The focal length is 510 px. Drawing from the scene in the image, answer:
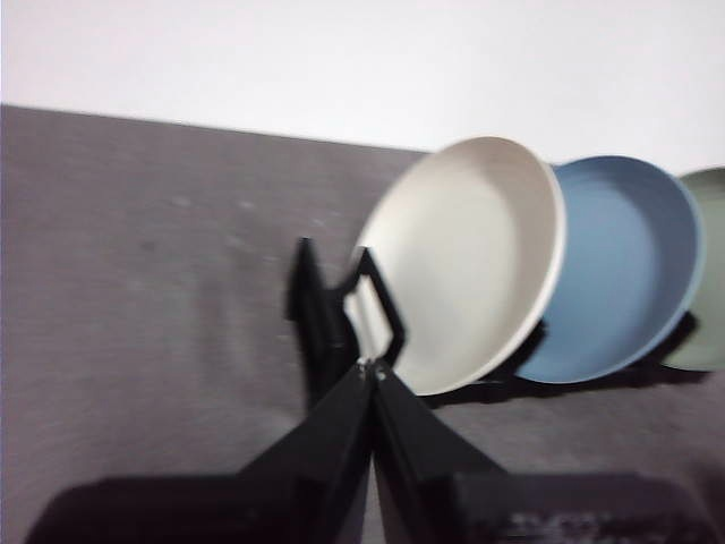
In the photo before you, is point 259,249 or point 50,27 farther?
point 50,27

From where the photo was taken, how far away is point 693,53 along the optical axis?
807 millimetres

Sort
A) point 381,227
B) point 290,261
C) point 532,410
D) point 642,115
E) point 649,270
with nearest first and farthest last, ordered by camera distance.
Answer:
point 649,270 → point 532,410 → point 381,227 → point 290,261 → point 642,115

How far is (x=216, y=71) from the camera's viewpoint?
65.8cm

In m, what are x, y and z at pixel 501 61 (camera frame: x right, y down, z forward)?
(0.187, -0.304, 0.744)

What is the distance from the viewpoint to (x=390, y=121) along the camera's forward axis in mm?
763

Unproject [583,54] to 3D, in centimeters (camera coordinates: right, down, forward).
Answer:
(31.5, -32.3, 76.6)

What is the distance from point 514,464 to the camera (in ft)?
1.243

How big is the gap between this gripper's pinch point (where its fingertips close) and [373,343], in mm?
289

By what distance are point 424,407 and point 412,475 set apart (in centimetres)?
2.5

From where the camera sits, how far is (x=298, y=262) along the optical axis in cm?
41.5

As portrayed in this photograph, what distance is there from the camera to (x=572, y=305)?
429 mm

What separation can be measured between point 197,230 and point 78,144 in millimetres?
207

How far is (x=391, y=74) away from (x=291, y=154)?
179 mm

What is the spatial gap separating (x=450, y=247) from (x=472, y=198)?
1.69 inches

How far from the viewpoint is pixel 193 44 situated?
2.069 ft

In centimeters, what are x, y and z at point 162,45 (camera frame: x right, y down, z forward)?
(-25.1, -27.3, 62.3)

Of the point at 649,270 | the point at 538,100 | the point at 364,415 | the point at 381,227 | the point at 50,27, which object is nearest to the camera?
the point at 364,415

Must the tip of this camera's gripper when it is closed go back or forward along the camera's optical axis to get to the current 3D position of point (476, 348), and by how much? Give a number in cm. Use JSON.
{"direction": "forward", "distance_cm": 21.9}

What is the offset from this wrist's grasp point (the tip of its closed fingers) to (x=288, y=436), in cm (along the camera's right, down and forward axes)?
(-1.5, 0.2, -4.1)

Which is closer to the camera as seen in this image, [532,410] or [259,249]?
[532,410]

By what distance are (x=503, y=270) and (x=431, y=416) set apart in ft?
0.922

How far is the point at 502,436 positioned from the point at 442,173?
0.217m

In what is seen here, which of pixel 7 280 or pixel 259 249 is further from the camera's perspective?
pixel 259 249

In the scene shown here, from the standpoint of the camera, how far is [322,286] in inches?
14.41

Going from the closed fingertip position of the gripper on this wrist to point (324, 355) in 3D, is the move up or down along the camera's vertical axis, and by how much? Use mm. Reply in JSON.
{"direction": "down", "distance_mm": 26}

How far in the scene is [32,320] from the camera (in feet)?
1.234
